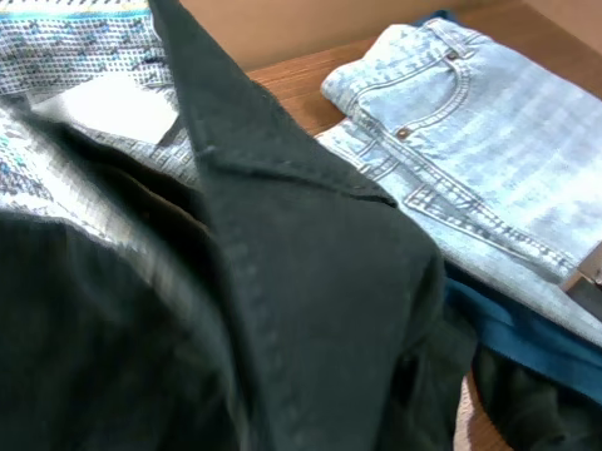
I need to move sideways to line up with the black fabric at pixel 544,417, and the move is 13 centimetres right.
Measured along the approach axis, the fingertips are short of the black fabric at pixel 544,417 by 8 centimetres.
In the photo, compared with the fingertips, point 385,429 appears lower.
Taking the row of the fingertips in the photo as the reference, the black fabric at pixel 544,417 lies below it.
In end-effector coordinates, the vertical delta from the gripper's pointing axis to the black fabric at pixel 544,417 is 12 centimetres down.
